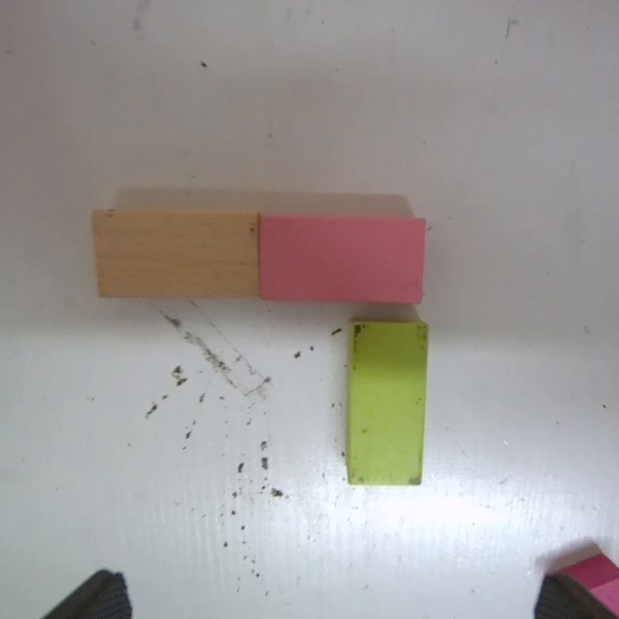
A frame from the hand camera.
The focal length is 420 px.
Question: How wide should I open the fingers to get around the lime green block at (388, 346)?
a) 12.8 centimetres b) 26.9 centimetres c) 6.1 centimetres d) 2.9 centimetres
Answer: d)

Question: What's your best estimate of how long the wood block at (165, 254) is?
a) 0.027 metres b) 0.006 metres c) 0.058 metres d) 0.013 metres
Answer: c)

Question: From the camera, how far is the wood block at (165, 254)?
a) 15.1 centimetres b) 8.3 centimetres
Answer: a)

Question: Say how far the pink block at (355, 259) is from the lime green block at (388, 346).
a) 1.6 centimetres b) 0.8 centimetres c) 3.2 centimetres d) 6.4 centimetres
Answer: c)

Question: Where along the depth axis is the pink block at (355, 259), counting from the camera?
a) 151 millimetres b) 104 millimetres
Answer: a)

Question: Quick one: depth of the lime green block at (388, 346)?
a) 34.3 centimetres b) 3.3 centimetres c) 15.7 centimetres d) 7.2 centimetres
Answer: c)

